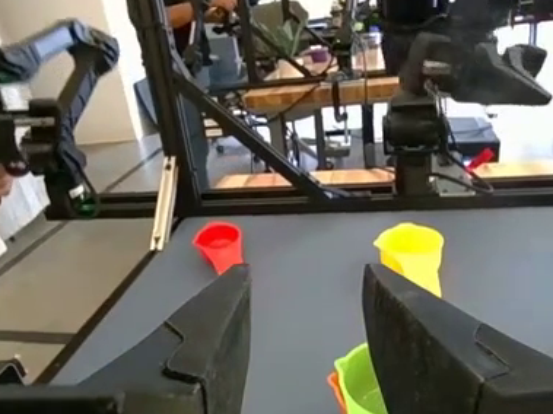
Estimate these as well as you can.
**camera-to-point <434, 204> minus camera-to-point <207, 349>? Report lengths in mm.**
~688 mm

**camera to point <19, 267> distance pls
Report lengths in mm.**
~3314 mm

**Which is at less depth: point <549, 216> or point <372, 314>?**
Point <372, 314>

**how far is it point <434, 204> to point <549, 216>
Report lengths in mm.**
~159 mm

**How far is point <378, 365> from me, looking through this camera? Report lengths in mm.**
~97 mm

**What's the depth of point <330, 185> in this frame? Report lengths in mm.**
~872 mm

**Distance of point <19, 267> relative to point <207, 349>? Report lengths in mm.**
~3731 mm

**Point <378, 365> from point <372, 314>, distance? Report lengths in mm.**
~10 mm

